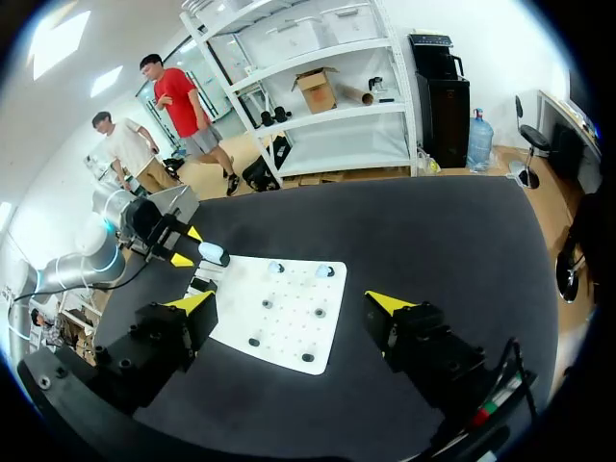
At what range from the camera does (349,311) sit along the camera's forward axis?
0.780ft

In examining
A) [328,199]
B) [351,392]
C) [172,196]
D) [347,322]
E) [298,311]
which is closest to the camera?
[351,392]

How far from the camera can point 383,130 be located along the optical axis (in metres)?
1.552

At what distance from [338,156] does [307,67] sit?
793 millimetres

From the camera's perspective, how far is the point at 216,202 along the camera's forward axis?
0.552 metres

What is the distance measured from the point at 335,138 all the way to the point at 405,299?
5.862ft

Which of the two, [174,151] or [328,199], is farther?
[174,151]

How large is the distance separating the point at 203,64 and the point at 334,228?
3.979 meters

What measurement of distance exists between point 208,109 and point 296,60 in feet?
10.535

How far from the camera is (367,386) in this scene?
166 millimetres

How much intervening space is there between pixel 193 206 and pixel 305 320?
0.494 m

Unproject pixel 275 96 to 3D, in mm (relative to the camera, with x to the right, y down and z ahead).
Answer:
(-182, -1140, 1551)

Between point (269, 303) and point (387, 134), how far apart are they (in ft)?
5.644

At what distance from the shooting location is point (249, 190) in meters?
2.008

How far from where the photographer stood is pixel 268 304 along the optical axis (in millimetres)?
274

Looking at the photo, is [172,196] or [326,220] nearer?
[326,220]

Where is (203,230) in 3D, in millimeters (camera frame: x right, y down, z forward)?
(-236, 15, 482)

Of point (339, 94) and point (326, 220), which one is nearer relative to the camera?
point (326, 220)

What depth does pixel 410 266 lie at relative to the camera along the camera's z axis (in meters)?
0.242

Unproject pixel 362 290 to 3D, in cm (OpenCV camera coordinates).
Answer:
(8.7, 8.7, 25.0)

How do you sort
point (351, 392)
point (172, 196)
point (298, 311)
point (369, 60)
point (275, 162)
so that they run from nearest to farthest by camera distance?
1. point (351, 392)
2. point (298, 311)
3. point (172, 196)
4. point (369, 60)
5. point (275, 162)

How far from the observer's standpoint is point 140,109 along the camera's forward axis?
2.842 meters

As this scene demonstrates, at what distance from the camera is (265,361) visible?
0.227 m
